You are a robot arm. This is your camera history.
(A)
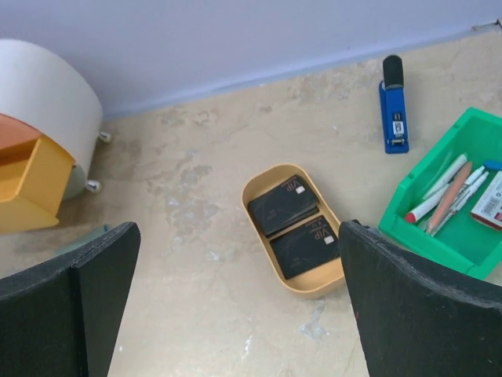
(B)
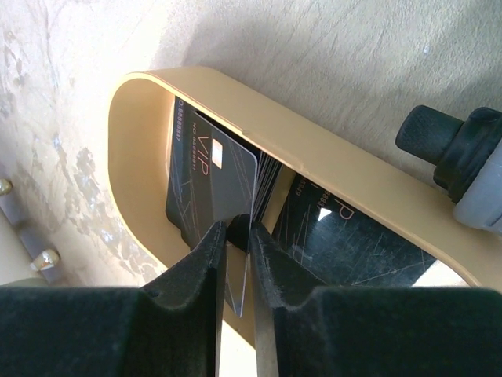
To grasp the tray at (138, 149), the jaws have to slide left.
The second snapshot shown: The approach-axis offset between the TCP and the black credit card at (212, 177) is 2cm.
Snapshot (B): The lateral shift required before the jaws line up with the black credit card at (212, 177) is 1cm left.
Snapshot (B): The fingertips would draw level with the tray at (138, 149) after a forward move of 6cm.
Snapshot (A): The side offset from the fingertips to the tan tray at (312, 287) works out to 9cm right.
